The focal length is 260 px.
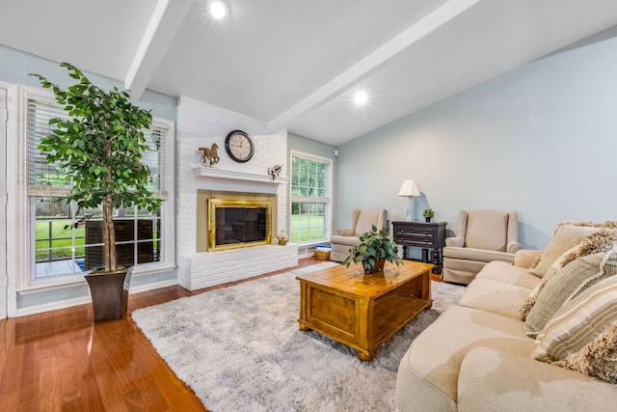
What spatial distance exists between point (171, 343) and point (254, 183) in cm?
253

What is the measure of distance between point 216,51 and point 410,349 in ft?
9.90

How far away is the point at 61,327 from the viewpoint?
2.20 metres

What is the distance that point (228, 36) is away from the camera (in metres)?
2.45

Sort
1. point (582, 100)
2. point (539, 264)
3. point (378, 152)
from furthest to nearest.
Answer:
1. point (378, 152)
2. point (582, 100)
3. point (539, 264)

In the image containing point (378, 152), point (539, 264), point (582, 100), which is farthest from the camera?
point (378, 152)

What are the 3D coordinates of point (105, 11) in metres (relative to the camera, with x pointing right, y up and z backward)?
(-1.65, 1.59, -2.09)

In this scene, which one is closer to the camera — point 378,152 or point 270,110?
point 270,110

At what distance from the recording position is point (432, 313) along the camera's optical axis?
8.06 feet

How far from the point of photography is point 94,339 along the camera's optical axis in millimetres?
2012

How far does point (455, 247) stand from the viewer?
11.6ft

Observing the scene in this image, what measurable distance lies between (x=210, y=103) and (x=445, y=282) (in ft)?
13.3

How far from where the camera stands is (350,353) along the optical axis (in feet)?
5.82

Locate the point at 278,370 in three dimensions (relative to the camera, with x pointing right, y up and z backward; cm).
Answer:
(-19, -102, -160)

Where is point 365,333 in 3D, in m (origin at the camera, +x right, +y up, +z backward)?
(0.37, -0.83, -1.67)

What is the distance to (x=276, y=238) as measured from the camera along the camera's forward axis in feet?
14.0

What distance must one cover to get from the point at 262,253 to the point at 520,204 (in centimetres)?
378

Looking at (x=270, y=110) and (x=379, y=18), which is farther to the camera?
(x=270, y=110)

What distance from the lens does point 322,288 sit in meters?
1.92

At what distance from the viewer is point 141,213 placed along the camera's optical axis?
3162 mm

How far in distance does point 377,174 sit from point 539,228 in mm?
2569

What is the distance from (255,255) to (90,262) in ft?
6.12
